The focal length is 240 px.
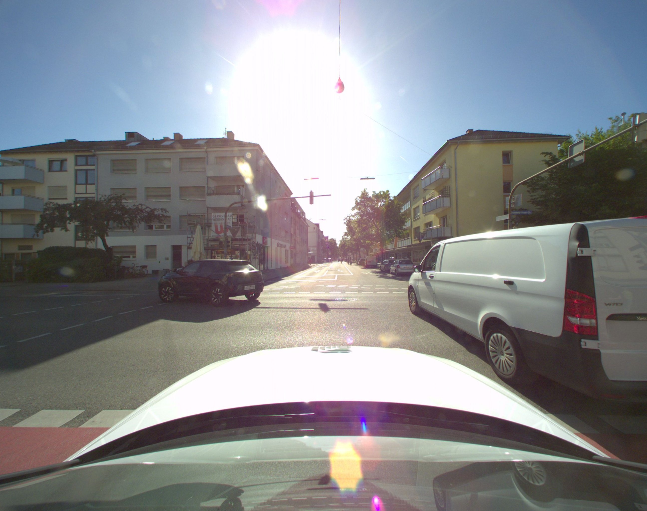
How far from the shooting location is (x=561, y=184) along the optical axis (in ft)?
59.3

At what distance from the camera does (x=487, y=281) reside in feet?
10.5

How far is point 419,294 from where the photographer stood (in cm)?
579

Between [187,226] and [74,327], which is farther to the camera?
[187,226]

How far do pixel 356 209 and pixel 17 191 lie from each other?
36746 mm

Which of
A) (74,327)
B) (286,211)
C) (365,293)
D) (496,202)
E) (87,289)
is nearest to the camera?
(74,327)

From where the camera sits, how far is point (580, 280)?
2.05 metres

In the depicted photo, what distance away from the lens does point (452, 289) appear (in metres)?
4.10

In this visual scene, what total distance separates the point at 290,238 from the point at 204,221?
1688cm

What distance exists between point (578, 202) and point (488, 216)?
21.2 ft

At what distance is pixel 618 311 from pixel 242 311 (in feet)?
23.0

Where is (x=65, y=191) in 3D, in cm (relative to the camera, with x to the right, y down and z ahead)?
(-2613, -614, 2411)

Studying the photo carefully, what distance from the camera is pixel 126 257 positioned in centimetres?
2388

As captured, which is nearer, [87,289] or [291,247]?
[87,289]

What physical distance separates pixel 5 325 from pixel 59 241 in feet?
85.8

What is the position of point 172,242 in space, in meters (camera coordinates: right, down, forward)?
(-15.02, -1.08, 23.34)

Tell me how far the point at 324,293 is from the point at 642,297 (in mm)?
9021

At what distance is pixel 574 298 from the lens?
80.6 inches

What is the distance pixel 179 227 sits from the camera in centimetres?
2349

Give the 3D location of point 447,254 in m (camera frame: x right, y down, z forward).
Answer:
(2.26, 0.00, 4.59)

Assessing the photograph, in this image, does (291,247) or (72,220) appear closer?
(72,220)

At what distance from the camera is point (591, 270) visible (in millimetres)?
2006

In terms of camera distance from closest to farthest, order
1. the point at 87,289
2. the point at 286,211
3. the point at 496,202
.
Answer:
the point at 87,289 → the point at 496,202 → the point at 286,211
